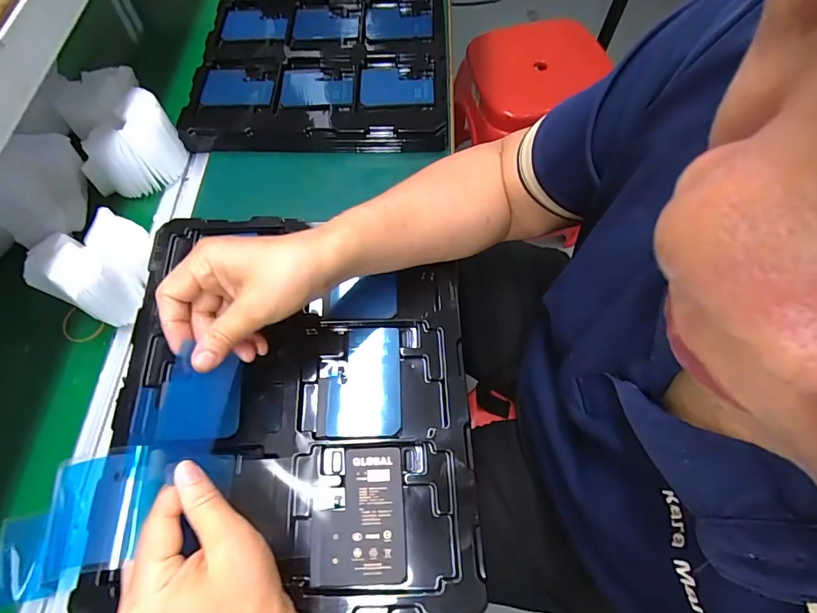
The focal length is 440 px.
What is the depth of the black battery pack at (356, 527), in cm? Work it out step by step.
Edge pixels: (356, 448), (356, 589)
True span ≈ 10.3 cm
Span in pixels = 589 − 448 = 141 px
Depth = focal length × true span / span in pixels = 440 × 10.3 / 141 = 32.1 cm
